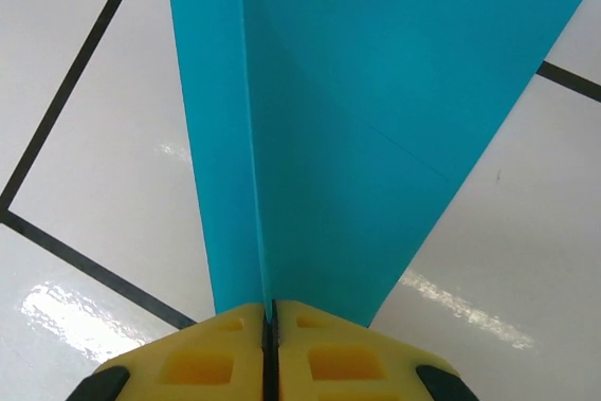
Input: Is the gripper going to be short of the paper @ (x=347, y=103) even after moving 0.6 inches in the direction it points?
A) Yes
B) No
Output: A
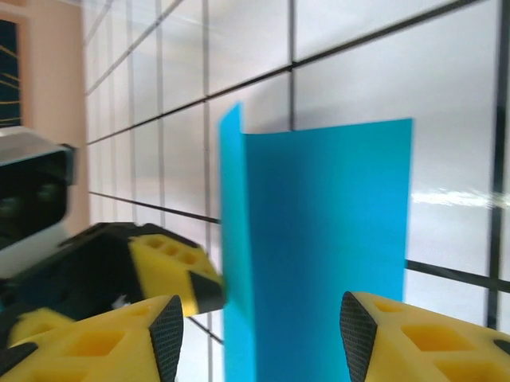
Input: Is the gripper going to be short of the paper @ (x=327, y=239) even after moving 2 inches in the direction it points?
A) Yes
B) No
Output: A
